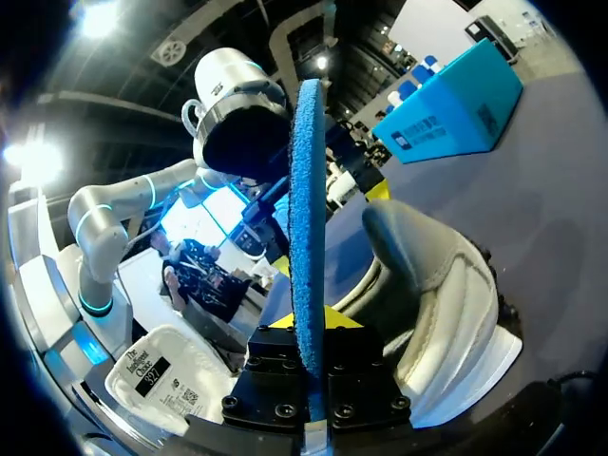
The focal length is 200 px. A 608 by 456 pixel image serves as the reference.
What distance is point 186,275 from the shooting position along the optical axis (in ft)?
4.044

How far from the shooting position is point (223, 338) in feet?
7.347

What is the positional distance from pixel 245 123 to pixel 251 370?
0.146 m

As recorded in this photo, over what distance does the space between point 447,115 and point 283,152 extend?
0.914 ft

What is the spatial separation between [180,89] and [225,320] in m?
4.881

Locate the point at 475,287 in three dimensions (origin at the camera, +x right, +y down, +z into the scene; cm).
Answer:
(6.2, 2.1, 5.9)

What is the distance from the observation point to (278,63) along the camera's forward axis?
13.222 feet

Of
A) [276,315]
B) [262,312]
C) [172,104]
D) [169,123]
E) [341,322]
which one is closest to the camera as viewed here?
[341,322]

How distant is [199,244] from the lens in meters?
1.371

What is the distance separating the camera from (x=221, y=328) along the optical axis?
218.4 centimetres

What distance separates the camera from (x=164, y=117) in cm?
309.8

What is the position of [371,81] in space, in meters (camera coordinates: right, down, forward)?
(1.832, -5.112, 5.091)

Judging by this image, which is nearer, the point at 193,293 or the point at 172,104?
the point at 193,293

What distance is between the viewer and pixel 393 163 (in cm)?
64.0

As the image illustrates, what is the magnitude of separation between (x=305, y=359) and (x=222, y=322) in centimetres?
263.0

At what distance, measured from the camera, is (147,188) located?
1.253ft

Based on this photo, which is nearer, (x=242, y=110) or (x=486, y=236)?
(x=242, y=110)

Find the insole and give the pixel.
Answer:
[306, 190]
